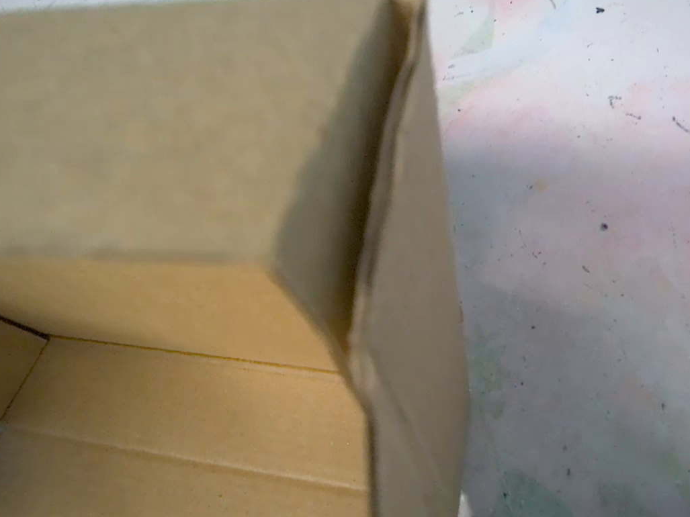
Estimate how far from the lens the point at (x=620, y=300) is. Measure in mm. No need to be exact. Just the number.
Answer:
163
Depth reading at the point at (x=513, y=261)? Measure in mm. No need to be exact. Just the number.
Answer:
183
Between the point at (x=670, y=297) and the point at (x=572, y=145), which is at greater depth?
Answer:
point at (x=572, y=145)
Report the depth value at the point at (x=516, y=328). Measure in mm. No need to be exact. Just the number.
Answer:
171
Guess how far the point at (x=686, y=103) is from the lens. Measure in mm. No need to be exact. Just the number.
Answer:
191
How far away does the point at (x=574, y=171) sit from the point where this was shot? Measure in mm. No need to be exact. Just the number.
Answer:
193
